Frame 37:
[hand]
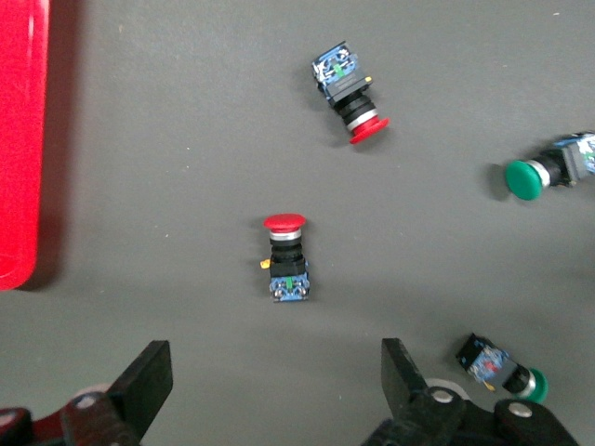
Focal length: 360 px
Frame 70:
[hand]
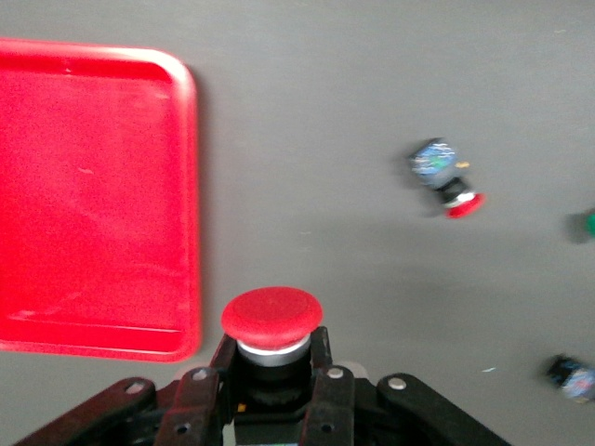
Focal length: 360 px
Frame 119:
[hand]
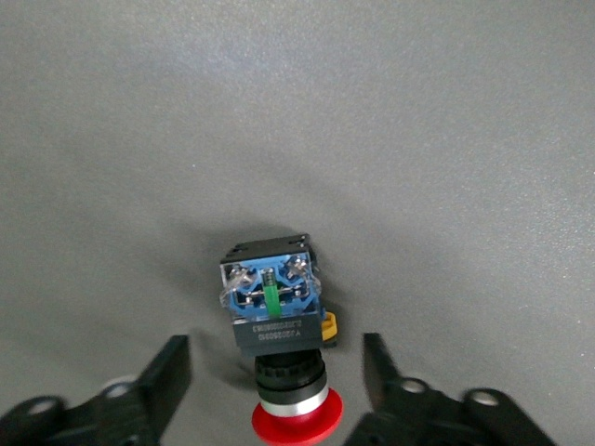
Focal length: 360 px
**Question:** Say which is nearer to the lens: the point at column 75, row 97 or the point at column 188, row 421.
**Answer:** the point at column 75, row 97

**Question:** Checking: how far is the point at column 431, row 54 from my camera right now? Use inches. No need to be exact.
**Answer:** around 5 inches

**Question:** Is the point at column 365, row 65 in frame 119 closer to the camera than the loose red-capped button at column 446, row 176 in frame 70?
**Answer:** yes

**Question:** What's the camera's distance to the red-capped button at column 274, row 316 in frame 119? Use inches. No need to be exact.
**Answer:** around 5 inches

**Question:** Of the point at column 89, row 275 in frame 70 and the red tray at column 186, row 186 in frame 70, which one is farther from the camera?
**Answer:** the point at column 89, row 275 in frame 70

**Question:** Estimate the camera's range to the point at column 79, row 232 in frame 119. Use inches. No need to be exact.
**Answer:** around 6 inches

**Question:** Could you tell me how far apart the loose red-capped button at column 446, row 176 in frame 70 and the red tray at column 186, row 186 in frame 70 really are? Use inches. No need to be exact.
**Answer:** around 10 inches

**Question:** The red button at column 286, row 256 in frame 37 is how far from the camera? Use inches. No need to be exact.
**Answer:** around 13 inches

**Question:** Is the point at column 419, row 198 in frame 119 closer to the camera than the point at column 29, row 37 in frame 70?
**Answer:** yes

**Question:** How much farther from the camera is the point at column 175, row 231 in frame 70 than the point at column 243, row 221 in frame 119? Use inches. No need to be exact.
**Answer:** 9 inches

